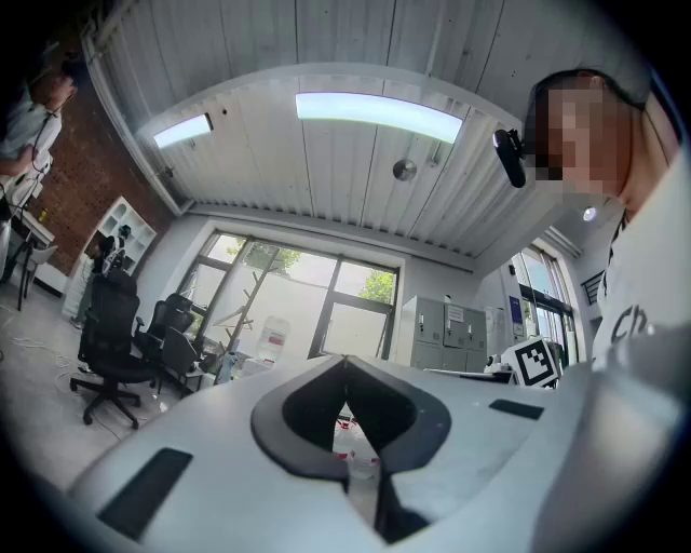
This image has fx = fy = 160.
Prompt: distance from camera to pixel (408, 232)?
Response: The camera is separated from pixel (408, 232) by 227 cm.

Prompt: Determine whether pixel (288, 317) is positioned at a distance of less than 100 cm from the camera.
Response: no

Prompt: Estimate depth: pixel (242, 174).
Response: Relative to the camera, pixel (242, 174) sits at a depth of 190 cm.

